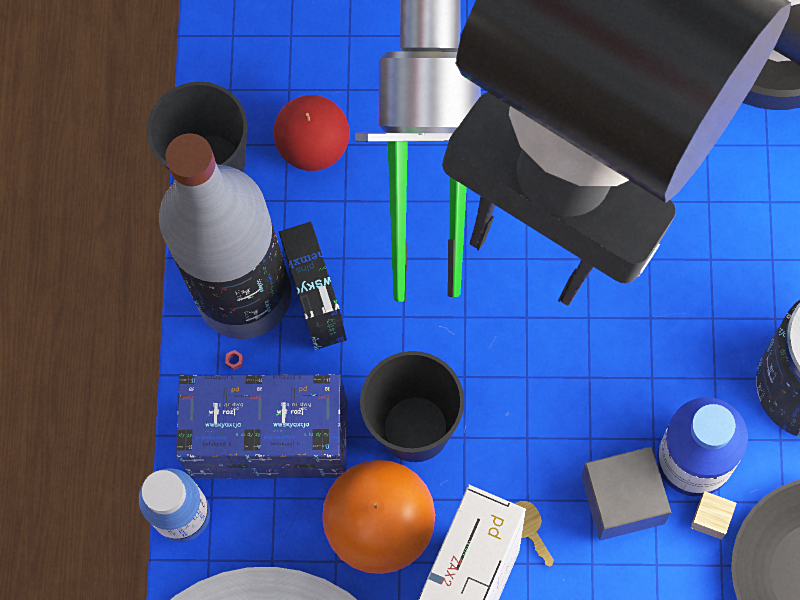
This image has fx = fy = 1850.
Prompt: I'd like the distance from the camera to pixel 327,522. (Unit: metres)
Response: 1.36 m

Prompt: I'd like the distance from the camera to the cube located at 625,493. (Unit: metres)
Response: 1.37 m

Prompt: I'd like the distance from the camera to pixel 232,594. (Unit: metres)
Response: 1.39 m

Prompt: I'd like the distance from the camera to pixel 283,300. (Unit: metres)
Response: 1.44 m

